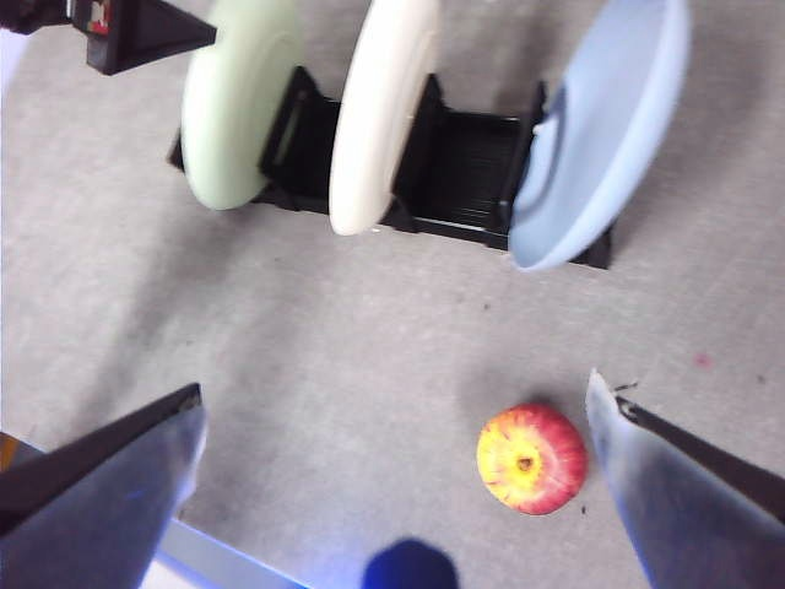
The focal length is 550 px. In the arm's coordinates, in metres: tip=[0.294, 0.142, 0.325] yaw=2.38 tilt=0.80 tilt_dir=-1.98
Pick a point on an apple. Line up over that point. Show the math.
Apple: pixel (530, 447)
Spot straight below the gripper: (540, 473)
Gap right in the picture ~ 0.001 m
Gap up in the picture ~ 0.012 m
Picture right, in the arm's axes = (cos(yaw), sin(yaw)) = (cos(2.38), sin(2.38)) = (-0.724, 0.690)
Picture up, in the arm's axes = (-sin(yaw), cos(yaw)) = (-0.690, -0.724)
Move = gap right * picture right + gap up * picture up = 0.001 * (-0.724, 0.690) + 0.012 * (-0.690, -0.724) = (-0.009, -0.008) m
Target = tip + move = (0.294, 0.142) + (-0.009, -0.008) = (0.285, 0.134) m
Length of the move = sqrt((-0.009)**2 + (-0.008)**2) = 0.012 m
Lined up to begin with (within 0.02 m)? 0.012 < 0.02, so yes
